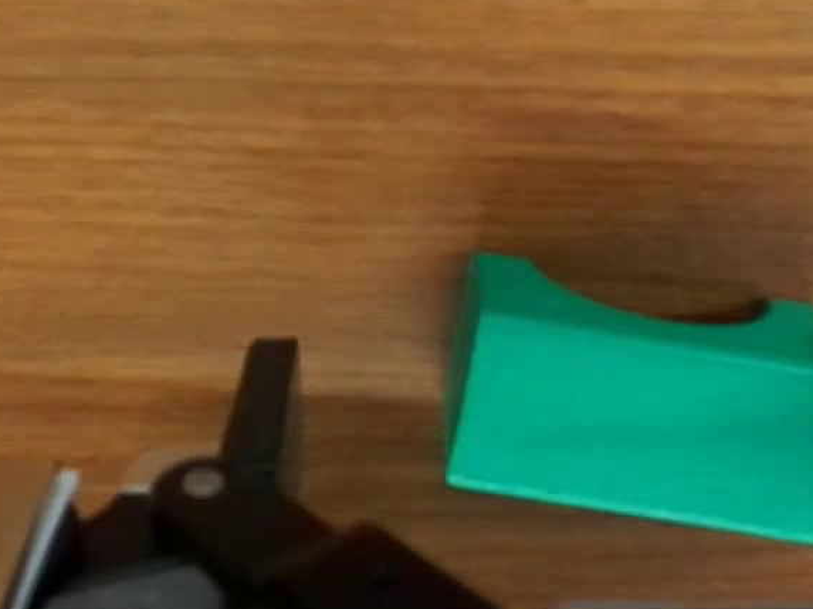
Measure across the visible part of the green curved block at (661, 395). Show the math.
Real size ≈ 2.9 cm
Endpoints: (642, 515), (673, 322)
Size in pixels = sqrt((673 - 642)^2 + (515 - 322)^2) = 195 px
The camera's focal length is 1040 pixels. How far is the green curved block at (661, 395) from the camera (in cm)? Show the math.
Distance from the camera = focal length * real size / size in pixels = 1040 * 2.9 / 195 = 15.5 cm
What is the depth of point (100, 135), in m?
0.173
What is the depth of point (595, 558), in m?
0.195
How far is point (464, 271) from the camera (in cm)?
17.8
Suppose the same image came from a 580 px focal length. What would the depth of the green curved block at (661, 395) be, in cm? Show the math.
Distance from the camera = focal length * real size / size in pixels = 580 * 2.9 / 195 = 8.6 cm
